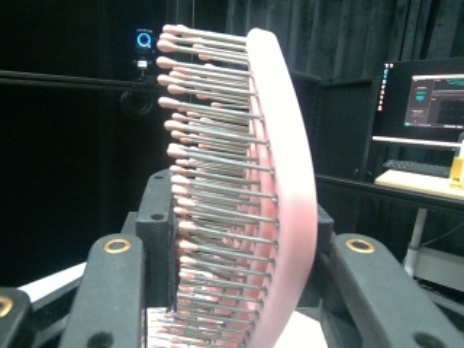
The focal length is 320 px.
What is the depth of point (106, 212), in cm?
138.9
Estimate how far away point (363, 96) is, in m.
1.413
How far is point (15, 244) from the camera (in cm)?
111.0
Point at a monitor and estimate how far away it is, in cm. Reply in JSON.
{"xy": [432, 90], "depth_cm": 127.0}
